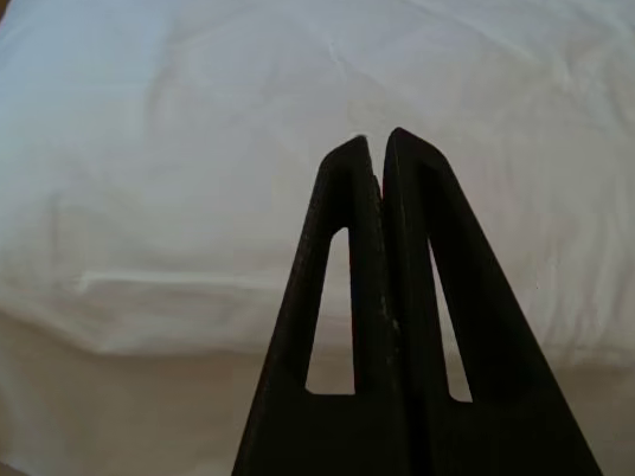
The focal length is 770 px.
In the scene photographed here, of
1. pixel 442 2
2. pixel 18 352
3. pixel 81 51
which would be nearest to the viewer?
pixel 18 352

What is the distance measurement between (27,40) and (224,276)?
281mm

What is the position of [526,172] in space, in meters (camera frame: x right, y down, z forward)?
(0.138, -0.044, 0.508)

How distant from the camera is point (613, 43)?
0.614 m

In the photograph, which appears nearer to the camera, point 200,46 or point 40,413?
point 40,413

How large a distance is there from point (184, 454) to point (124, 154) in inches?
8.45

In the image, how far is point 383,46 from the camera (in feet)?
1.950

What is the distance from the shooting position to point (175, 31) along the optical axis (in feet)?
1.946

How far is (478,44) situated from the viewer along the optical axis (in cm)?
60.2

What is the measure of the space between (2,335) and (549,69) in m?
0.432

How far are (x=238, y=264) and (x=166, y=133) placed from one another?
114mm

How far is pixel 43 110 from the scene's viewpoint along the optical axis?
526 millimetres

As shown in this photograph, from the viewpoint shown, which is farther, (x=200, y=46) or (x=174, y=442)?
(x=200, y=46)

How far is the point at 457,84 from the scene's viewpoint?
567 mm

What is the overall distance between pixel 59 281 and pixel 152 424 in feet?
0.419

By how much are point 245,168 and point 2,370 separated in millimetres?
206

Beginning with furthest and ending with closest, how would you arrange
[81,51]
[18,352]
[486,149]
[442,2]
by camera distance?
[442,2] > [81,51] > [486,149] > [18,352]

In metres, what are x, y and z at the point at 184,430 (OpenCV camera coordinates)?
(-0.092, 0.131, 0.531)

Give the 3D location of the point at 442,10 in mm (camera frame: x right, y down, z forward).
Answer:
(104, -192, 636)

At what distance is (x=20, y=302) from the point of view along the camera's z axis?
0.461m

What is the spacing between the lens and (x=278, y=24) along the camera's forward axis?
611 mm

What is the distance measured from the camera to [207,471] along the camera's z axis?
0.559m
